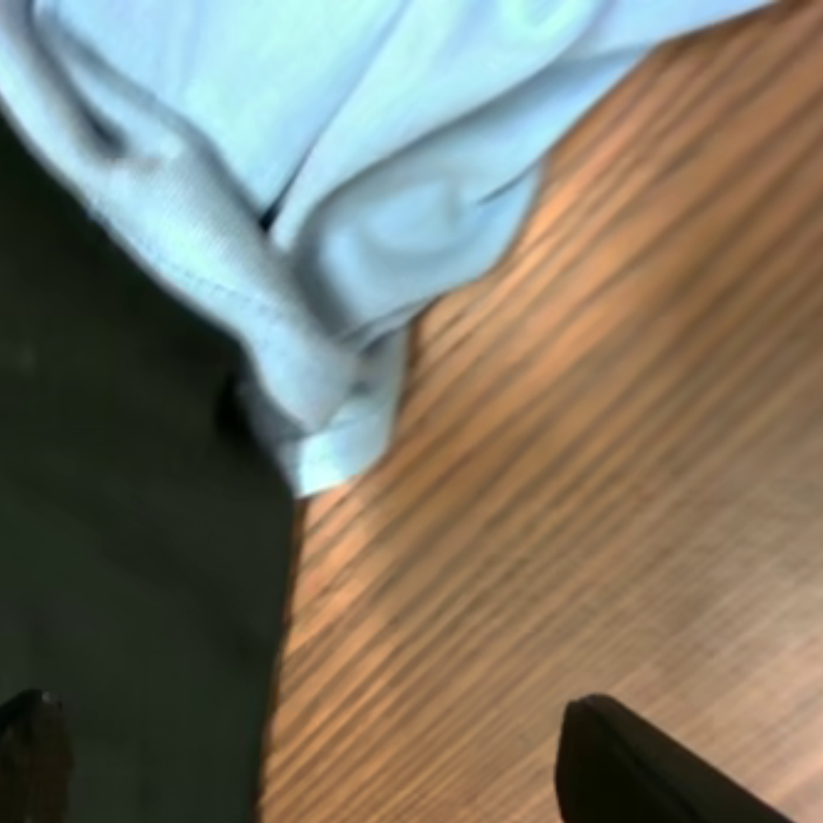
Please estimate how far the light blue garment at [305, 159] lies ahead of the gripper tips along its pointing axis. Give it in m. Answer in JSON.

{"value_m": 0.085}

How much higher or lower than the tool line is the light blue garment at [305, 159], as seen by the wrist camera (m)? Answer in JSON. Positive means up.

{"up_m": 0.057}

